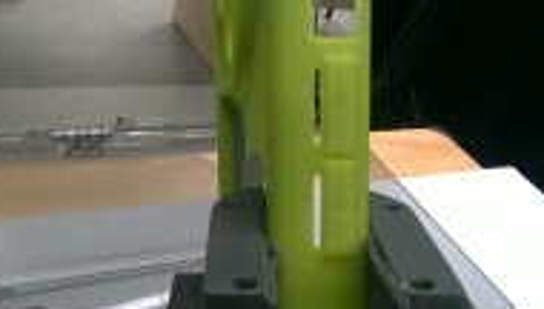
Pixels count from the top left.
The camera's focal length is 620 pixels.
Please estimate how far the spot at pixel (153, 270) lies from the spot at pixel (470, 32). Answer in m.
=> 1.326 m
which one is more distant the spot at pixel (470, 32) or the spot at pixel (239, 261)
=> The spot at pixel (470, 32)
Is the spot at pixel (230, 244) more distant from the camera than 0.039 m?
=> Yep
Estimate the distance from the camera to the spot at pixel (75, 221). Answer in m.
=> 0.394 m
